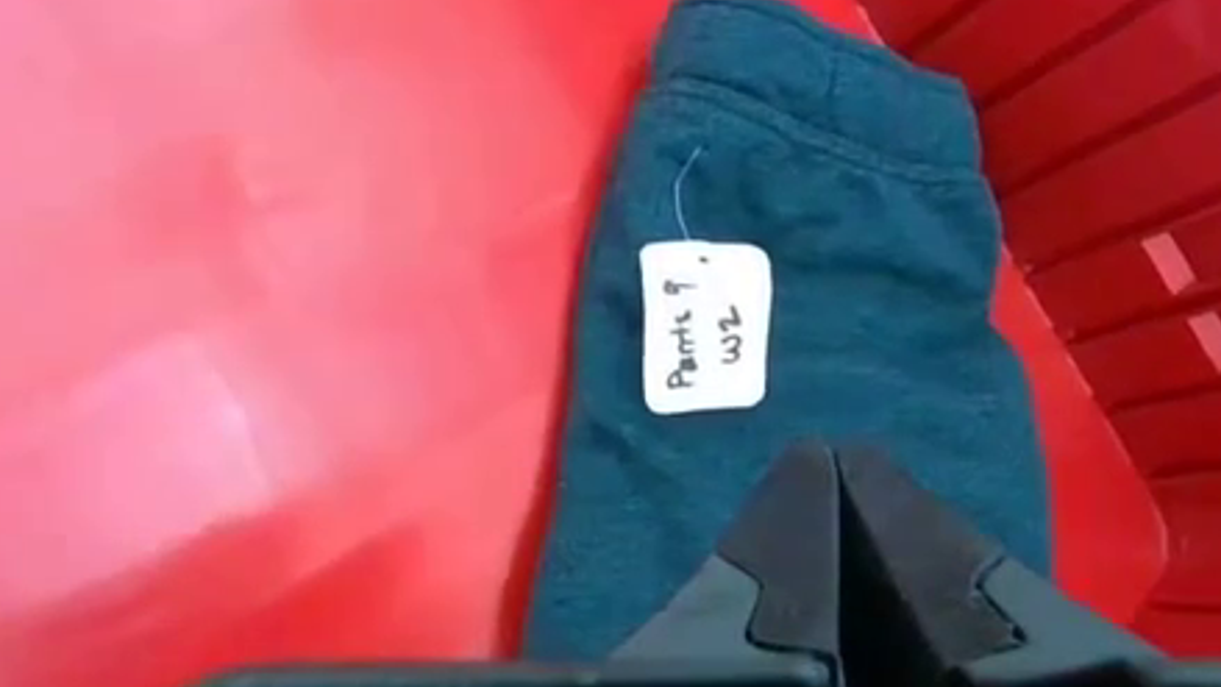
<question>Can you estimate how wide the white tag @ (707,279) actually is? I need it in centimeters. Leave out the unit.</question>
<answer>3.6</answer>
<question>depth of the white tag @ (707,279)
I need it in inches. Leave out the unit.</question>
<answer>10.0</answer>
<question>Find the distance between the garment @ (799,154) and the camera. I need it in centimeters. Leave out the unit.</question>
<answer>27.4</answer>
